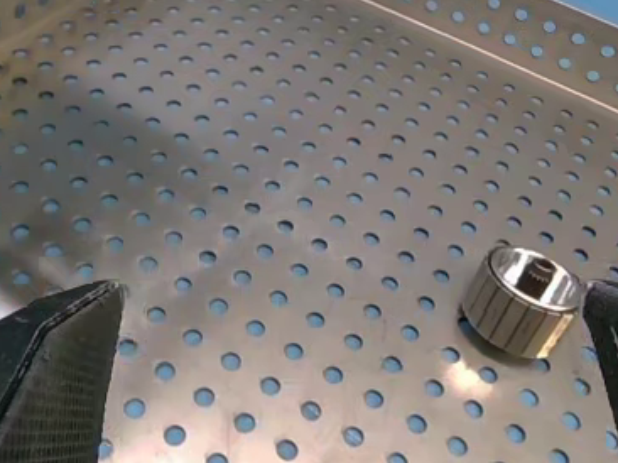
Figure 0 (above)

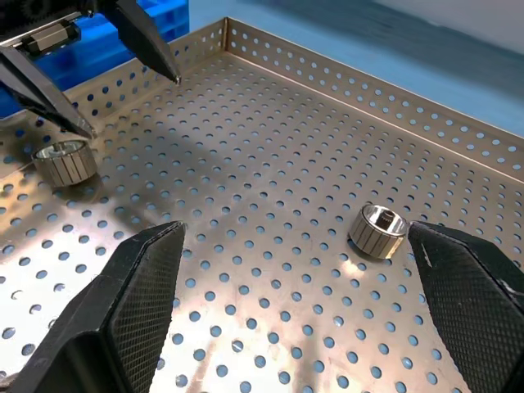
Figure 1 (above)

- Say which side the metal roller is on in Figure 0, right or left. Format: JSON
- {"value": "right"}
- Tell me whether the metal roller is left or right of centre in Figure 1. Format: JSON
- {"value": "right"}
